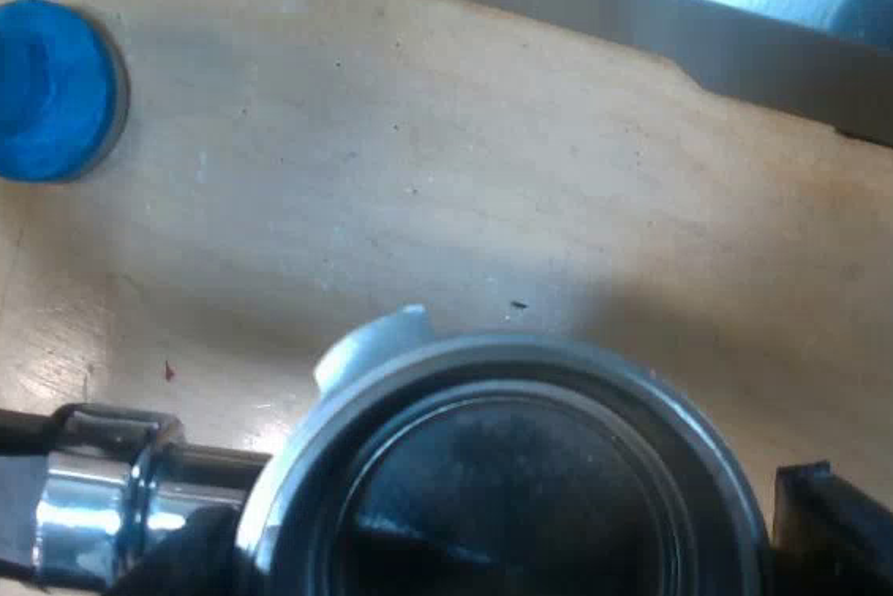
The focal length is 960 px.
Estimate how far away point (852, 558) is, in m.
0.091
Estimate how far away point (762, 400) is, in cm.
24.9
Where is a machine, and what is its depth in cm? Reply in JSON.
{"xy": [738, 15], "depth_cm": 20.3}
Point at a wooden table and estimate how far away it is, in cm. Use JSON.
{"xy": [454, 179], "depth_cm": 26.3}
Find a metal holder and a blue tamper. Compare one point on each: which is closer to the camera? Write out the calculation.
Metal holder: at (519, 576), depth ≈ 11.7 cm
Blue tamper: at (43, 89), depth ≈ 25.6 cm
Depths: 11.7 < 25.6
Answer: metal holder
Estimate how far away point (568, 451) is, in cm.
11.9
